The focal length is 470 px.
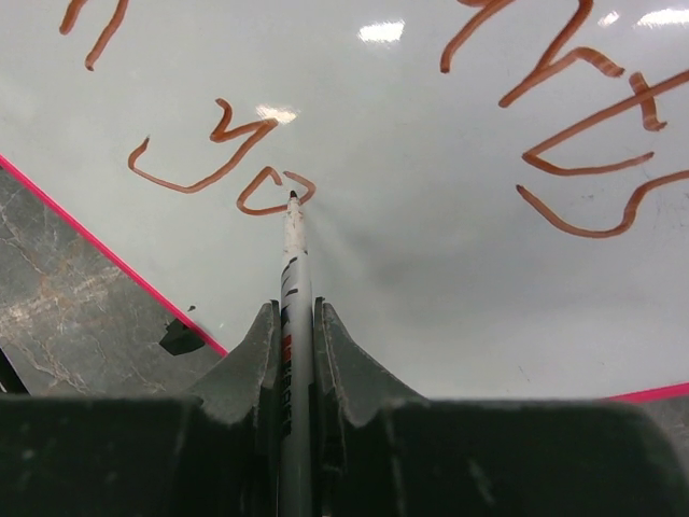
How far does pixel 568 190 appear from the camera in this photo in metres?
0.159

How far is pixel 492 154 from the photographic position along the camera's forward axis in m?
0.157

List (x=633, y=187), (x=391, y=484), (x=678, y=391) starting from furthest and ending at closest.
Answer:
(x=678, y=391) > (x=633, y=187) > (x=391, y=484)

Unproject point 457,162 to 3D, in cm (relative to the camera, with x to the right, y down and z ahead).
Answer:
(3.8, -3.3, 16.2)

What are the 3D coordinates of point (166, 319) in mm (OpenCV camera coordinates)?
(-112, 38, 283)

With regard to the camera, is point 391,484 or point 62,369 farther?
point 62,369

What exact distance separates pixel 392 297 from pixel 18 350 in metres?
0.227

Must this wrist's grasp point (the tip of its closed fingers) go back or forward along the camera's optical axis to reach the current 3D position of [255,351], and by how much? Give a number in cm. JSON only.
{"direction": "back", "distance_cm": 5.2}

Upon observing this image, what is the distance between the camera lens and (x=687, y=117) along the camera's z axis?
0.452ft

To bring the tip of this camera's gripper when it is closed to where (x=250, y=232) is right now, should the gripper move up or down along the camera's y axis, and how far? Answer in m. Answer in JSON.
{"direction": "up", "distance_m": 0.029}

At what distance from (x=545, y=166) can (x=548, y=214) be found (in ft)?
0.062

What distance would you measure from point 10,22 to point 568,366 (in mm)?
266

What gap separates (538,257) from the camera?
178 mm

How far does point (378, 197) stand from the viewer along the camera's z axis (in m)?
0.178

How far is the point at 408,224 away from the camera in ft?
0.598

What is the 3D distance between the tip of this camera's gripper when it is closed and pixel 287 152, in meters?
0.063

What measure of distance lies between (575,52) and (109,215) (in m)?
0.203

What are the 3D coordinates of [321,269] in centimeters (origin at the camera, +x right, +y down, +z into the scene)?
(-1.1, 0.5, 20.8)

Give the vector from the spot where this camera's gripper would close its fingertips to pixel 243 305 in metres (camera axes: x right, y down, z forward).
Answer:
(-0.038, 0.007, 0.089)

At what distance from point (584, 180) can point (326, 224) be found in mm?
92

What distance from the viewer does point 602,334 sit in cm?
19.3

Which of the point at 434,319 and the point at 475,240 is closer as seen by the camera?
the point at 475,240

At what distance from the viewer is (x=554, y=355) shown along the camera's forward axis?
206 millimetres

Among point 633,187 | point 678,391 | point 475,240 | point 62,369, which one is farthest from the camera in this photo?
point 62,369

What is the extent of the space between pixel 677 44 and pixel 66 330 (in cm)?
30.7

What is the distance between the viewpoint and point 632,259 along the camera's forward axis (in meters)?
0.169

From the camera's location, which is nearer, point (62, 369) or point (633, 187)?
point (633, 187)
